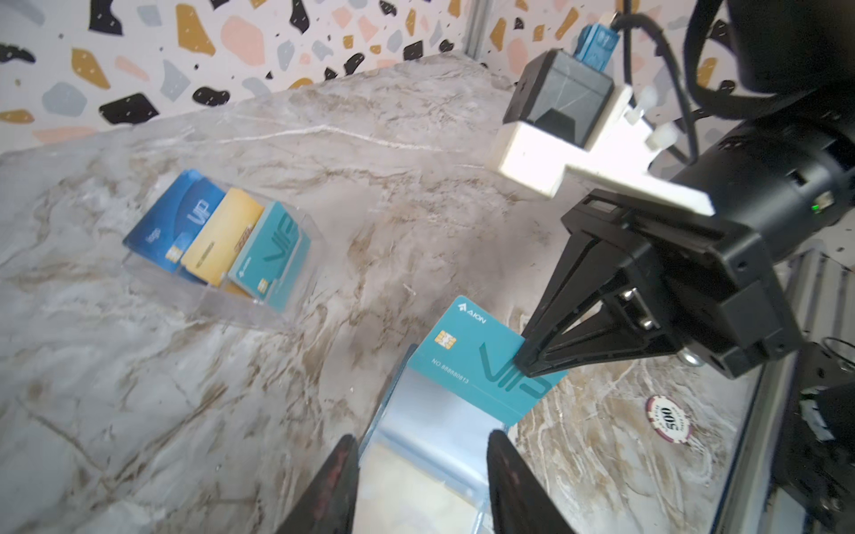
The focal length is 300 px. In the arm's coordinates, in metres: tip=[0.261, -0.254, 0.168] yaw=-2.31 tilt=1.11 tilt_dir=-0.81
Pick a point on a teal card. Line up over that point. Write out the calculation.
Teal card: at (481, 365)
Going straight down, the gripper lands at: (388, 492)
Offset right in the image ≈ 0.046 m
Offset up in the image ≈ 0.053 m
Image right, in the arm's axes = (cos(yaw), sin(yaw)) = (cos(-2.31), sin(-2.31)) = (-0.674, -0.739)
Image up, in the arm's axes = (-sin(yaw), cos(yaw)) = (0.739, -0.674)
Move = offset right × image right + offset up × image up = 0.046 × (-0.674, -0.739) + 0.053 × (0.739, -0.674) = (0.008, -0.070) m
Target = tip + move = (0.261, -0.254) + (0.008, -0.070) = (0.269, -0.324) m
Length of the move = √(0.008² + (-0.070)²) = 0.070 m
Lined up before the move (within 0.02 m)? 0.070 ≥ 0.02, so no
